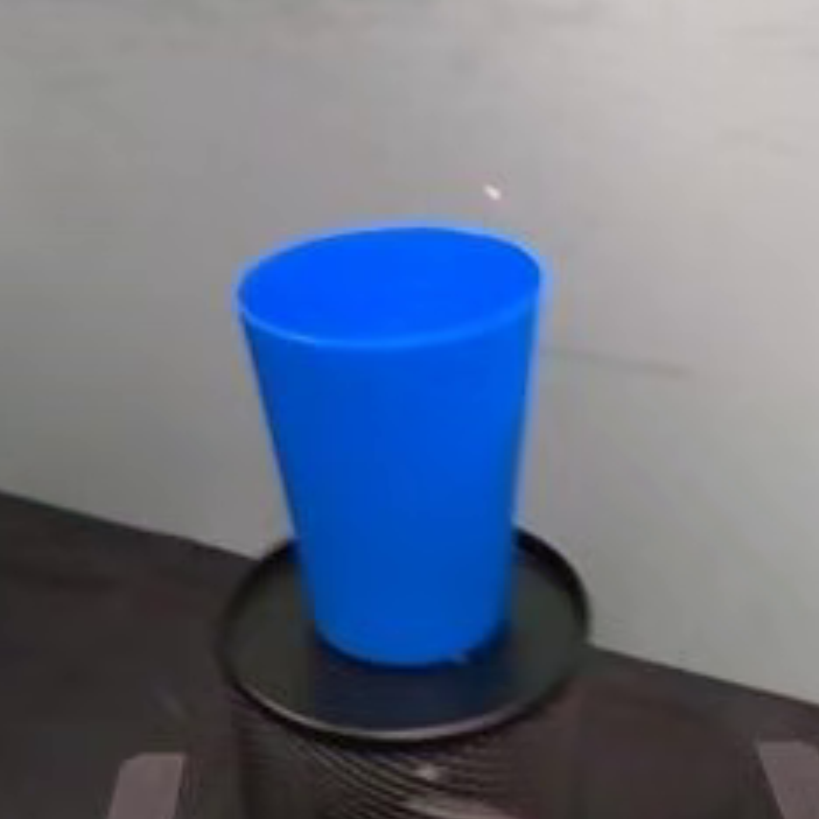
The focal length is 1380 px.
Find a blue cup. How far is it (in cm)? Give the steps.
Location: (421, 523)
Edges: (390, 229), (390, 663)
Span in the image = 663 - 229 = 434 px
Real span: about 9.5 cm
Distance from the camera = focal length * real span / span in the image = 1380 * 9.5 / 434 = 30.2 cm
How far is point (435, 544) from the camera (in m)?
0.280
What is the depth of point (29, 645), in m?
0.465
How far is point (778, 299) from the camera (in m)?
0.694
